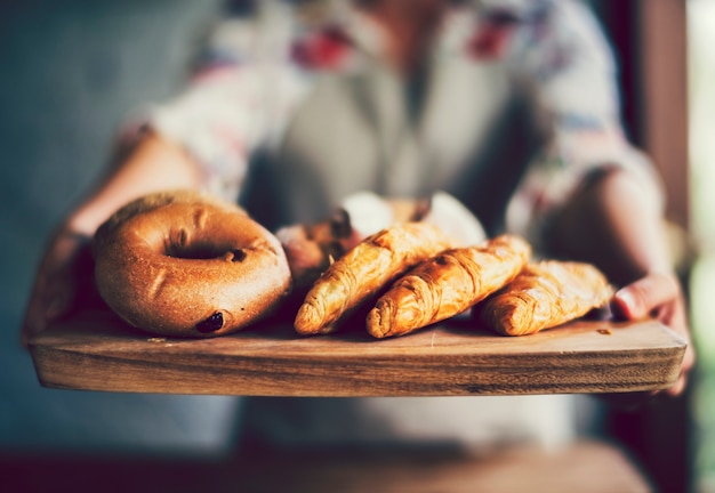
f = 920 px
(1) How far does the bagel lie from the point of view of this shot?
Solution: roughly 20.0 in
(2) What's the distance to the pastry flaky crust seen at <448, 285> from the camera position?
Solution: roughly 20.0 in
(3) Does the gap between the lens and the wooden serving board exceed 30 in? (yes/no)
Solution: no
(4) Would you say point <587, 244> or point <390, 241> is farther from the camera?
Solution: point <587, 244>
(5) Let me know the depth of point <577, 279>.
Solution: roughly 21.6 in
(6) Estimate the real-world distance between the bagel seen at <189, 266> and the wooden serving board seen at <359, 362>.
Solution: roughly 4.3 in
